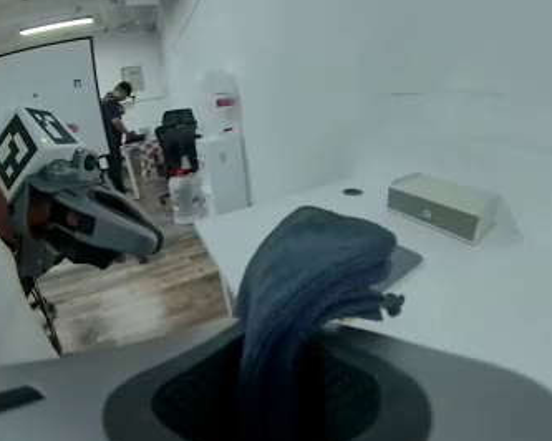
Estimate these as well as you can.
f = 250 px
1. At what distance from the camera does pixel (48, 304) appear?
123.9 centimetres
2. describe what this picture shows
A wrist or gripper camera view of a dark blue-grey cloth held over a white table with a box on it, with another gripper carrying black-and-white markers at left and a person standing at a table in the background.
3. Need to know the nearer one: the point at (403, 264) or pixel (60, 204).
Pixel (60, 204)
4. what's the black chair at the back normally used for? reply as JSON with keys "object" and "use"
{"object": "black chair", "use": "sitting on"}
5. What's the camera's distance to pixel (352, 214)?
63.8 centimetres
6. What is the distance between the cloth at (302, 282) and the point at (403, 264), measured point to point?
40.7 centimetres
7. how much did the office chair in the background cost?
can't tell from the photo
